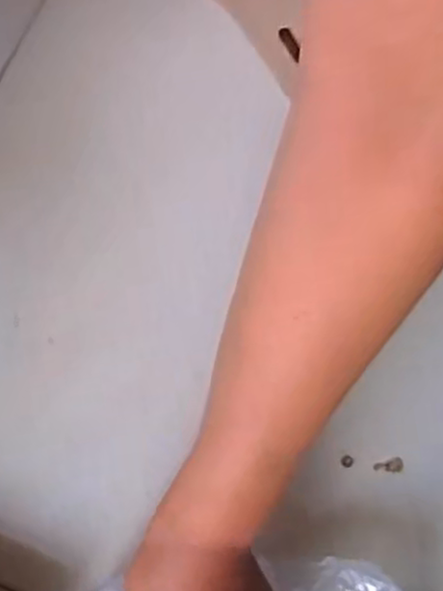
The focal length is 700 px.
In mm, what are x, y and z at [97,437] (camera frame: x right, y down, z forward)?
(-80, 91, 435)

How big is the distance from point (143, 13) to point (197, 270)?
0.739 ft

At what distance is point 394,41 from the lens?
0.778ft

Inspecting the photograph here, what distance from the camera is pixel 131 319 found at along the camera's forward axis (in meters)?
0.480

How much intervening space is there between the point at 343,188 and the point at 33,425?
26.2 centimetres

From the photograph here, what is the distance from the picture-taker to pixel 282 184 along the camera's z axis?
294 mm

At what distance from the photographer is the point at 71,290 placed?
484 mm

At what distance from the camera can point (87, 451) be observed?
0.429m

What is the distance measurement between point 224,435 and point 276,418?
2.6cm

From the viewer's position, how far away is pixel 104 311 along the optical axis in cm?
48.1

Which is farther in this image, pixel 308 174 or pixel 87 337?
pixel 87 337

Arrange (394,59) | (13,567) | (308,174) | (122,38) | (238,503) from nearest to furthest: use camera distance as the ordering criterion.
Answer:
(394,59)
(308,174)
(238,503)
(13,567)
(122,38)

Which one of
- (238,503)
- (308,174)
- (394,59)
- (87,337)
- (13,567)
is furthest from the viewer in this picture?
(87,337)

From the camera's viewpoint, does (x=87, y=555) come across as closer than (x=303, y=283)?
No

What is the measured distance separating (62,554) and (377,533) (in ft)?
0.645

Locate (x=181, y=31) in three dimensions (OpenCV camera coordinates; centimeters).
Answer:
(-3.5, -20.5, 57.9)

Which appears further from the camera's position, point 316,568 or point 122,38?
point 122,38

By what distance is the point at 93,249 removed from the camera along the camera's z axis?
505mm

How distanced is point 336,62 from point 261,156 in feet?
0.934

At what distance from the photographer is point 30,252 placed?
0.489 metres

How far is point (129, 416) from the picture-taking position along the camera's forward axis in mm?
445

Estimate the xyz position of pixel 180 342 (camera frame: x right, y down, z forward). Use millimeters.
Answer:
(-29, 33, 473)

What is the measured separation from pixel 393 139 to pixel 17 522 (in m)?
0.304
